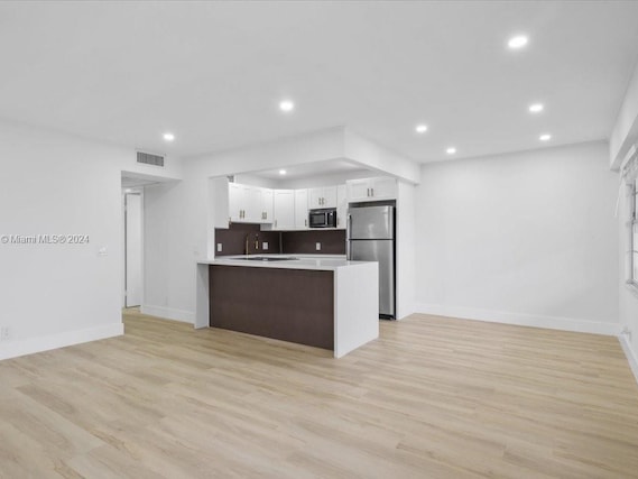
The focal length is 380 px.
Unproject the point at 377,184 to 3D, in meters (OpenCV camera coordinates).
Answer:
(0.99, -0.94, 6.51)

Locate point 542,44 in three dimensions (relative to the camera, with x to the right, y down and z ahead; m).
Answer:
(1.56, -1.36, 2.71)

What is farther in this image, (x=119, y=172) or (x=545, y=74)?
(x=119, y=172)

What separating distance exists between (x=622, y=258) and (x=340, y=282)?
3596 mm

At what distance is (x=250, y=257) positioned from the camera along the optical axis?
6809 millimetres

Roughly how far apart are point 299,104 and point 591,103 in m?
2.95

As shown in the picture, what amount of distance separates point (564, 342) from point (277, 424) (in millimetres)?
4086

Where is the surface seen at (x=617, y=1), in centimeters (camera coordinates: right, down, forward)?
(171, -137, 224)

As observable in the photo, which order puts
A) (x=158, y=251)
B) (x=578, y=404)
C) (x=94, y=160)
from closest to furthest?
(x=578, y=404) < (x=94, y=160) < (x=158, y=251)

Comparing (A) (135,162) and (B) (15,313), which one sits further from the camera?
(A) (135,162)

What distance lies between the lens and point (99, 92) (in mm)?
3427

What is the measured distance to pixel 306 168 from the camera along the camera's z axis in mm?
7000

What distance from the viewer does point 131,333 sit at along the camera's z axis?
5.29 m

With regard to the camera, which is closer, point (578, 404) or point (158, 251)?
point (578, 404)

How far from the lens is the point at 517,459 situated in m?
2.31

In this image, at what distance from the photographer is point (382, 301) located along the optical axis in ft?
20.9

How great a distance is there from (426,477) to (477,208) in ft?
16.5

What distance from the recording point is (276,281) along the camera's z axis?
5001mm

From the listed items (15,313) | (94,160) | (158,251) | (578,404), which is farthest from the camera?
(158,251)

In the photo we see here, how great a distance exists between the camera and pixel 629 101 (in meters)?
3.45

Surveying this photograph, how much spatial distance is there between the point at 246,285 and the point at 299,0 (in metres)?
3.86

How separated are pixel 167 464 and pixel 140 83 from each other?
117 inches

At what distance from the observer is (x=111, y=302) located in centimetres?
519
